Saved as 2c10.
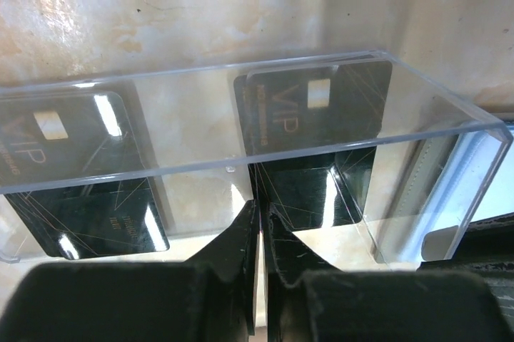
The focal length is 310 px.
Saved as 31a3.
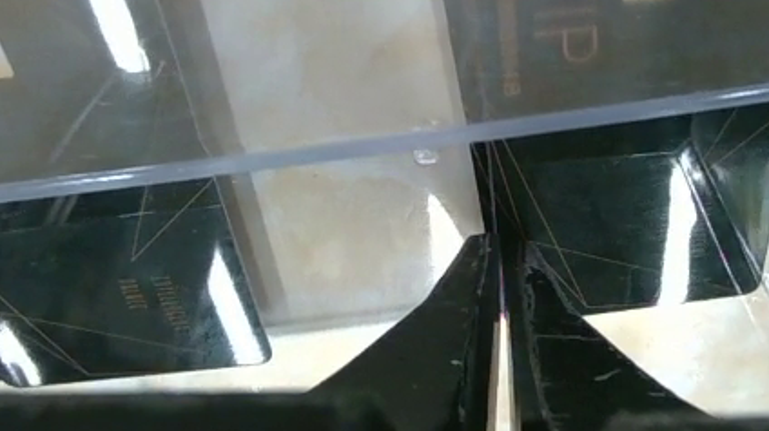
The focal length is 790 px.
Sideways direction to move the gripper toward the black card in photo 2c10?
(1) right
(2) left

2

